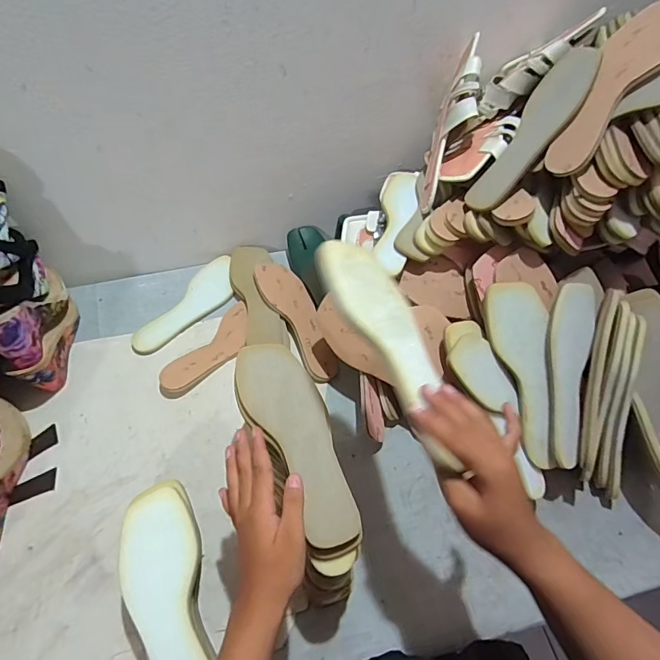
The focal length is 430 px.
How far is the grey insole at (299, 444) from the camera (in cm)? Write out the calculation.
Opposite edges: (251, 345), (354, 543)
True span ≈ 24.1 cm
Span in pixels = √((354 − 251)² + (543 − 345)²) = 223 px
Depth = focal length × true span / span in pixels = 430 × 24.1 / 223 = 46.5 cm
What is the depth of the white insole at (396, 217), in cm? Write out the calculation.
Opposite edges: (406, 171), (392, 276)
True span ≈ 16.7 cm
Span in pixels = √((406 − 392)² + (276 − 171)²) = 106 px
Depth = focal length × true span / span in pixels = 430 × 16.7 / 106 = 67.7 cm
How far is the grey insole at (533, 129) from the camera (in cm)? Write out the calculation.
Opposite edges: (595, 48), (473, 210)
True span ≈ 26.7 cm
Span in pixels = √((595 − 473)² + (210 − 48)²) = 203 px
Depth = focal length × true span / span in pixels = 430 × 26.7 / 203 = 56.6 cm
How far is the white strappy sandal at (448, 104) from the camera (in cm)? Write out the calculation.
Opposite edges: (479, 37), (419, 196)
True span ≈ 25.1 cm
Span in pixels = √((479 − 419)² + (196 − 37)²) = 170 px
Depth = focal length × true span / span in pixels = 430 × 25.1 / 170 = 63.5 cm
